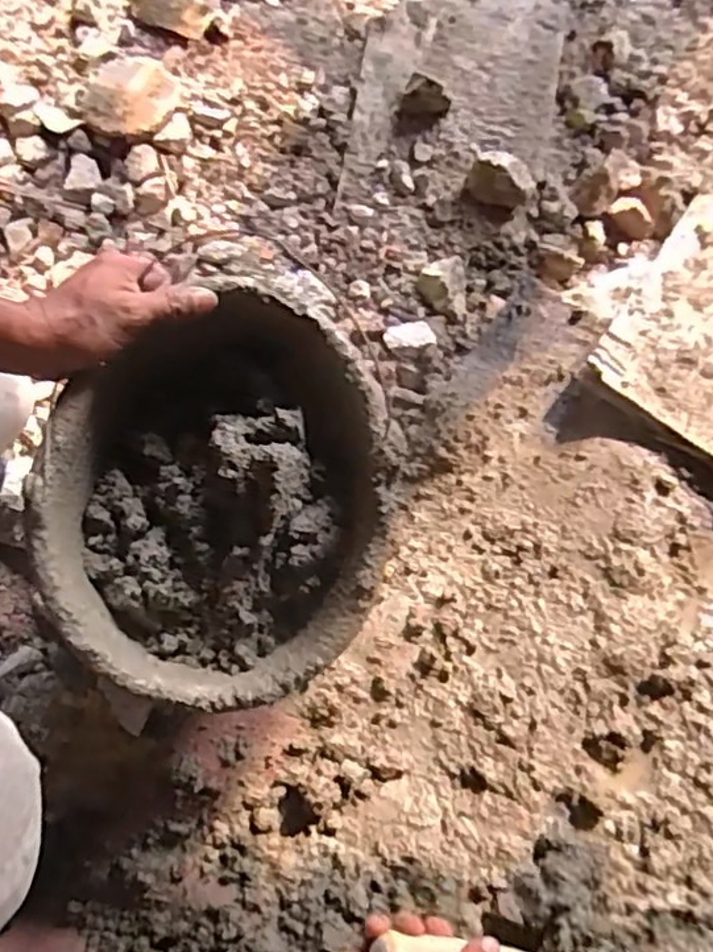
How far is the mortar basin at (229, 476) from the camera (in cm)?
56.0
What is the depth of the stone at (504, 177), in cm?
78.2
